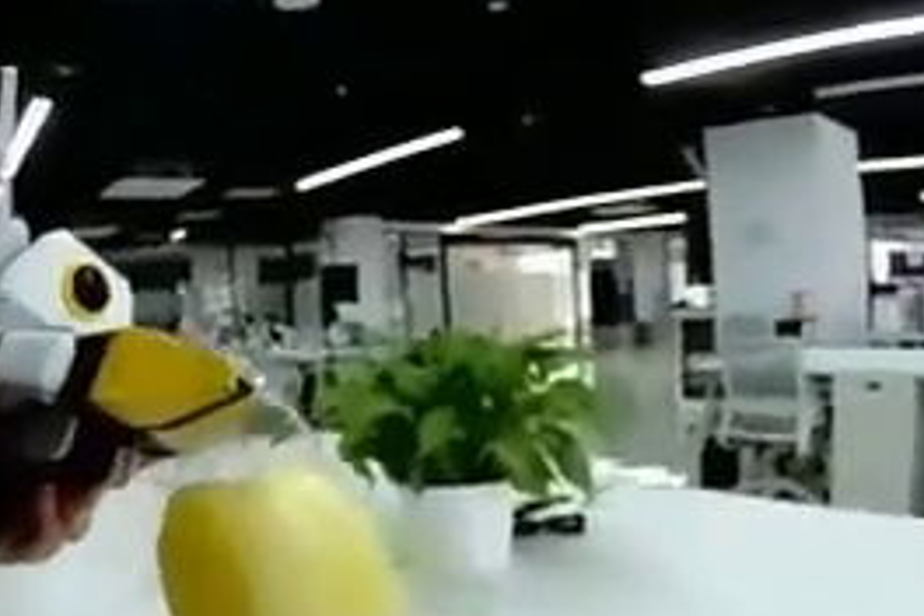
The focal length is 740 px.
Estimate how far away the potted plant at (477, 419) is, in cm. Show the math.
Actual size ≈ 26.2 cm
Opposite edges: (400, 485), (561, 350)
Apparent size = √((561 − 400)² + (485 − 350)²) = 210 px
Distance from the camera = focal length × actual size / apparent size = 740 × 26.2 / 210 = 92.3 cm
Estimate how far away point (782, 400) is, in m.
3.23
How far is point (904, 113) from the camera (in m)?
4.98
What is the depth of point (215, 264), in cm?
576.0
